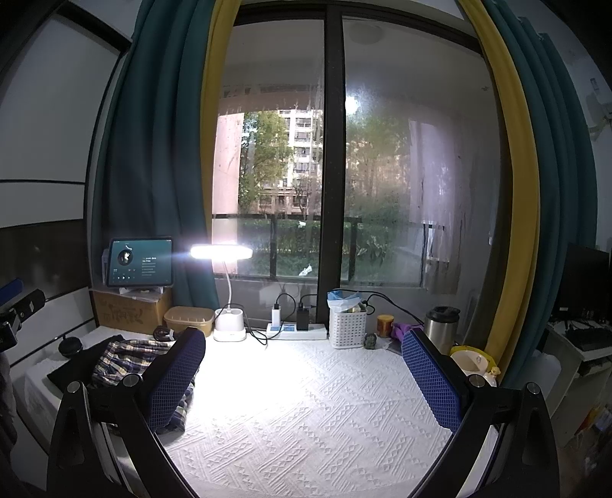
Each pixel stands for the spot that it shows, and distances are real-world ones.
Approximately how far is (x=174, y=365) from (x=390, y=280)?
2.638 feet

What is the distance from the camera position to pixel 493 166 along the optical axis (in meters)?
0.65

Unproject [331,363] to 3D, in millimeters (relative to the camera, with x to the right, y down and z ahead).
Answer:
(74, 267, 584)

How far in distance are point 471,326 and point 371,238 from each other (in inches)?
20.22

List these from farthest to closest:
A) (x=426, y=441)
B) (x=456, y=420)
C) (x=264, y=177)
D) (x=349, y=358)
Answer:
(x=264, y=177) → (x=349, y=358) → (x=426, y=441) → (x=456, y=420)

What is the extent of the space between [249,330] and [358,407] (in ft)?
1.50

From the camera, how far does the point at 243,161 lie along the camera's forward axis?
0.76 meters

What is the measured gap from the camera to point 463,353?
0.44 meters

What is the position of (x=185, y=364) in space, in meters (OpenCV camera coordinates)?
(-0.045, 0.039, 0.077)

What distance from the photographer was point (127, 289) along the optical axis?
590 mm

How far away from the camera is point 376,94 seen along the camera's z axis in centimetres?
66.2

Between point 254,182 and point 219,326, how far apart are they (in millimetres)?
493

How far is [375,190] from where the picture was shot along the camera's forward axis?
0.73 meters

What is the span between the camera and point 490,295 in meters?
0.64

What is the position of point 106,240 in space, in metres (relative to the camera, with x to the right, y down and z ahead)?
(-0.754, -0.086, 0.668)

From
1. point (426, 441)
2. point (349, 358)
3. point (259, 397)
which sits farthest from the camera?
point (349, 358)

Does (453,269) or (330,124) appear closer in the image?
(330,124)

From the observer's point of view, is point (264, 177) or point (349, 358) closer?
point (349, 358)

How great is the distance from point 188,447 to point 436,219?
94.5cm

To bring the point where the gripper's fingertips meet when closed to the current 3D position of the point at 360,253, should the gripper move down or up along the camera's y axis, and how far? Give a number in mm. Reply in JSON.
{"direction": "up", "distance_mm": 68}

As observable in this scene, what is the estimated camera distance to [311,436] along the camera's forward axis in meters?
0.34

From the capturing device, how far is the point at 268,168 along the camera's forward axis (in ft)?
2.50

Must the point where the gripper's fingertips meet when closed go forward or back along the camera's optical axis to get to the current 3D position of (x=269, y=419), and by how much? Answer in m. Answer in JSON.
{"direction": "forward", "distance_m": 0.249}

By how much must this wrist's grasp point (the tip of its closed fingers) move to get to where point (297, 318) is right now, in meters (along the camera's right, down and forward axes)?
(-0.020, 0.134, 0.589)

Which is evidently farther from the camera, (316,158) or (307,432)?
(316,158)

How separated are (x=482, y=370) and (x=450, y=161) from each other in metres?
0.71

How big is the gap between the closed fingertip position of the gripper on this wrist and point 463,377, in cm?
8.7
